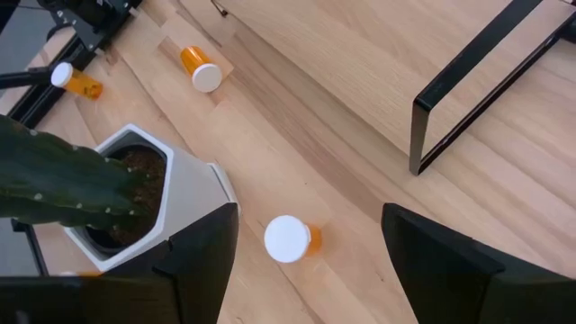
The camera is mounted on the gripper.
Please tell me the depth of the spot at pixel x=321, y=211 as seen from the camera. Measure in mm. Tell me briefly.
Roughly 347 millimeters.
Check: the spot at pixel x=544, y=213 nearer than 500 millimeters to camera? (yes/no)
yes
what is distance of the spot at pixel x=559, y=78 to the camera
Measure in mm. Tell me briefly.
Approximately 290 millimeters.
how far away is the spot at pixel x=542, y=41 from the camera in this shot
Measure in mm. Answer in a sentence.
Its depth is about 268 millimeters.
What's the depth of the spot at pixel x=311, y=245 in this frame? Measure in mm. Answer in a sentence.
I'd estimate 333 millimeters.
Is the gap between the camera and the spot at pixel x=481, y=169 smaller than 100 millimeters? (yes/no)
no
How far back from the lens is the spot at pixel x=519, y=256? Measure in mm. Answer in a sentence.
The spot at pixel x=519, y=256 sits about 269 millimeters away.
